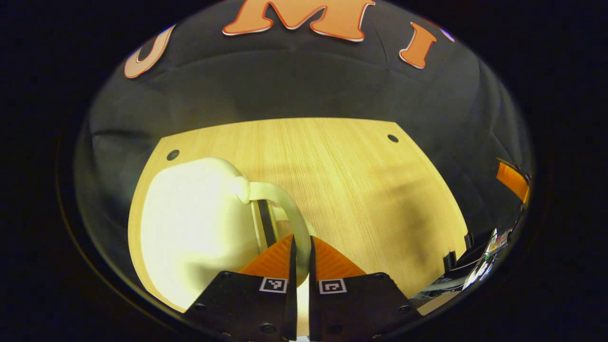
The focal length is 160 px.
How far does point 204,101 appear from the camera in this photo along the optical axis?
0.36 m

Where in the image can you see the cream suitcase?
(194, 223)
